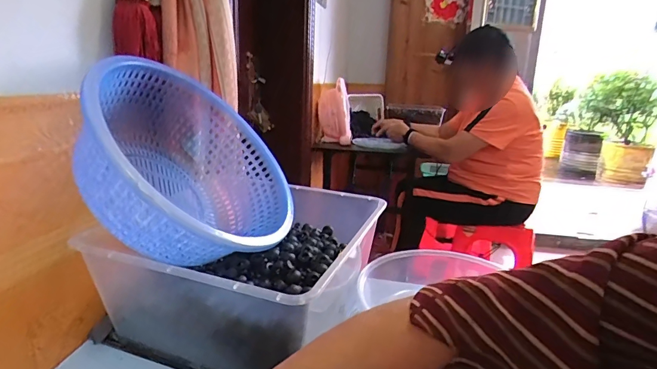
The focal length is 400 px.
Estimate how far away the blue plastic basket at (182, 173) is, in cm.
50.3
